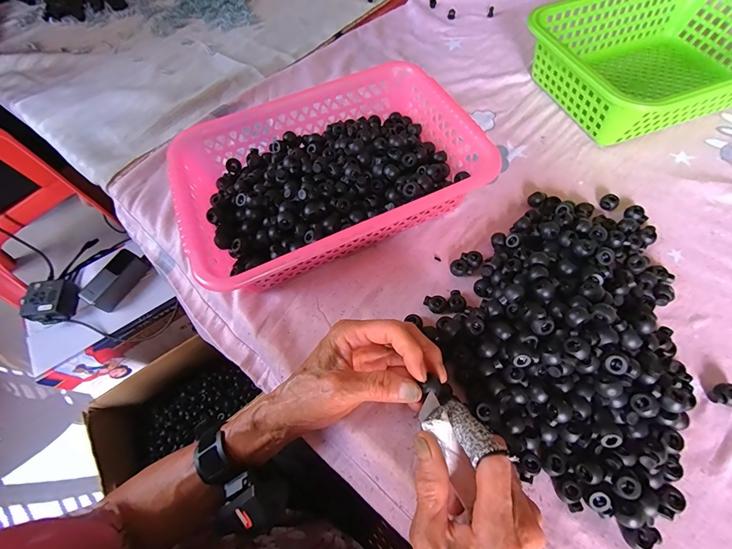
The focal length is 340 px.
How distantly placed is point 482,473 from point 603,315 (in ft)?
0.52

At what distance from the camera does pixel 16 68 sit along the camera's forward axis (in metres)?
0.56

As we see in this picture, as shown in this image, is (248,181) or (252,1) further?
(252,1)

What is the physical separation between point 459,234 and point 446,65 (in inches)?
12.75

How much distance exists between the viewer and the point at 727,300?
1.056 ft

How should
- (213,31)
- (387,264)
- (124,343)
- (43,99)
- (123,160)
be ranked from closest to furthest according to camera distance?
(387,264)
(123,160)
(43,99)
(213,31)
(124,343)

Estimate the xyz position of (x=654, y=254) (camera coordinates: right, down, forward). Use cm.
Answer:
(29.9, -2.0, 35.0)

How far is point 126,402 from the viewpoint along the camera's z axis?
0.67 m

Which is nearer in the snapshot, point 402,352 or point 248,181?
point 402,352

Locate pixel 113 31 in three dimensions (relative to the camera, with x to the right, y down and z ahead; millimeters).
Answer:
(-454, -438, 608)

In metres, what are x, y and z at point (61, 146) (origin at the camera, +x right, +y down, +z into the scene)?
(-0.432, -0.181, 0.480)

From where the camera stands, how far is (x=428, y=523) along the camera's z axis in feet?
0.69

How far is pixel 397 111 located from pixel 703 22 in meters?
0.60

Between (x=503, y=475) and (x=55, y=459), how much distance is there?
174.8cm

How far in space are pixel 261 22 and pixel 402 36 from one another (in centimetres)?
25.8

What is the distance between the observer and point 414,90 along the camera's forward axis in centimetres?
41.1

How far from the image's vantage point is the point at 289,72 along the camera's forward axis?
1.723 feet

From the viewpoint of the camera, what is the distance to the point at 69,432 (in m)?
1.31

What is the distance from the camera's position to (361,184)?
0.36 metres

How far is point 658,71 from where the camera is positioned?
19.06 inches

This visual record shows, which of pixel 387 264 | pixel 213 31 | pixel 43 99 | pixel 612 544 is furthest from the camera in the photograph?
pixel 213 31

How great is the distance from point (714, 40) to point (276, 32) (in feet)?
2.49

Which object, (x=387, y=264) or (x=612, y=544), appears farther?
(x=387, y=264)
